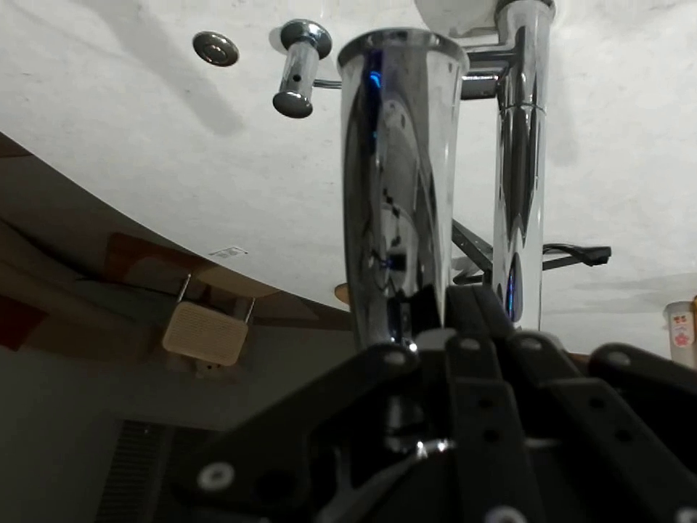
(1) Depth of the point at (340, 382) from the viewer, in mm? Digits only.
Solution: 111
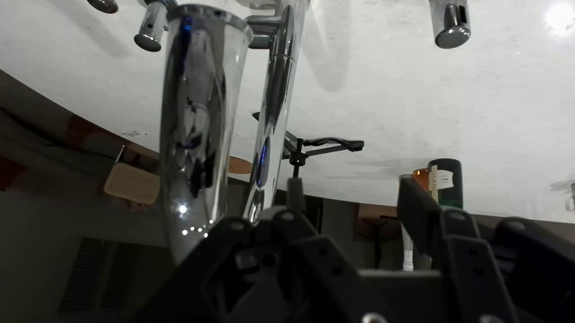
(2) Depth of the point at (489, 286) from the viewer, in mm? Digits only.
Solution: 80
